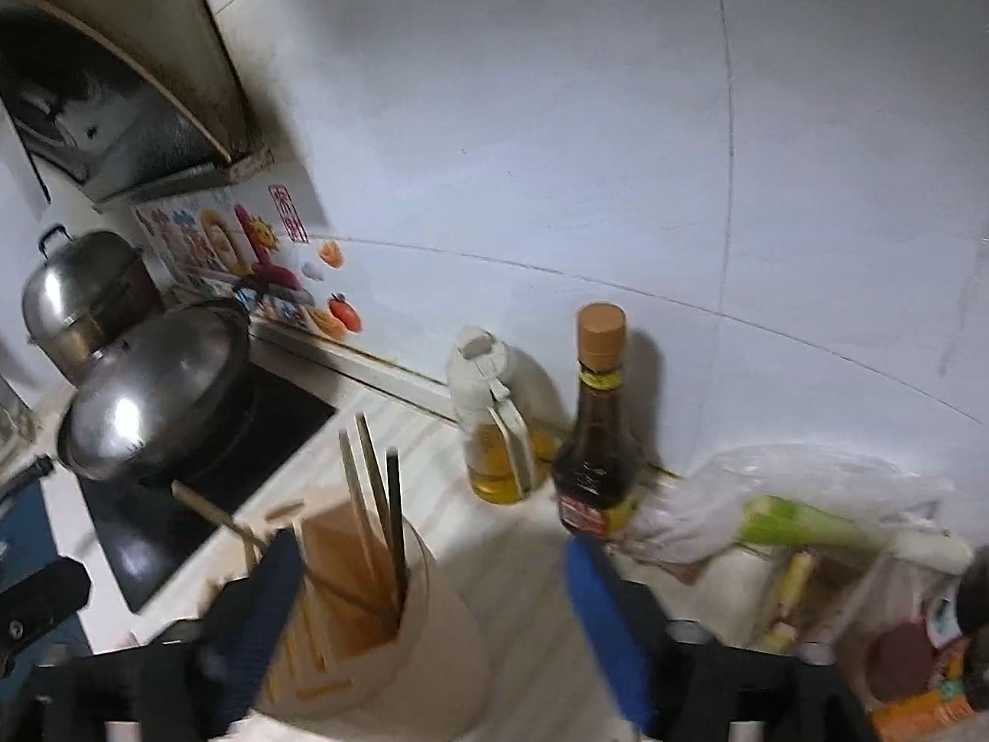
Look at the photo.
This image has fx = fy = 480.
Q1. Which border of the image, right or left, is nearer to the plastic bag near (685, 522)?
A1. Right.

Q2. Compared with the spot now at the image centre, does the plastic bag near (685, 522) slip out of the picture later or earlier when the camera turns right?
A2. Later.

